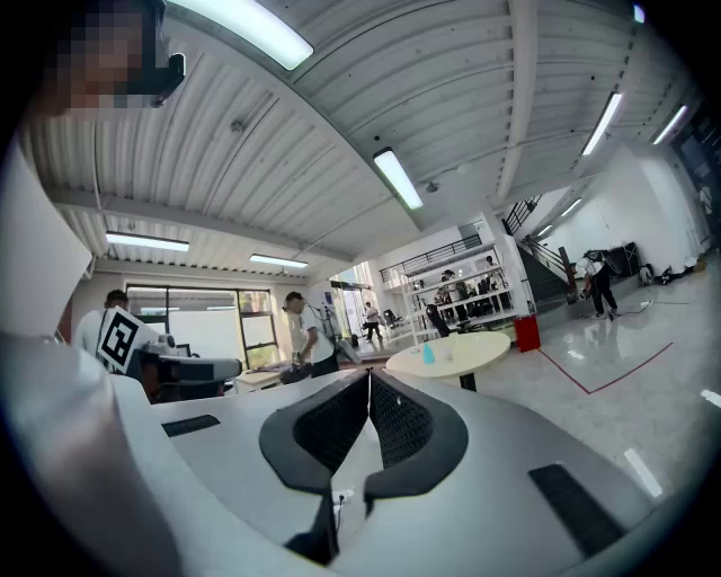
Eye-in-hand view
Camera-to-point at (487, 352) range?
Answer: 0.93 m.
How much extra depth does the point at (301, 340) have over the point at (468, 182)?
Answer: 1.74 m.
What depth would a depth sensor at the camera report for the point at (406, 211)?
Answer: 2.70 m.
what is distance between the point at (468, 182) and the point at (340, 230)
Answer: 2.46 m.
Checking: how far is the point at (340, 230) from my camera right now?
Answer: 3.15 m.
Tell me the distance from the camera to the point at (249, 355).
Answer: 3.58 m.
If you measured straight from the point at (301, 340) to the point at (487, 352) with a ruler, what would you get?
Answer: 4.15 m.
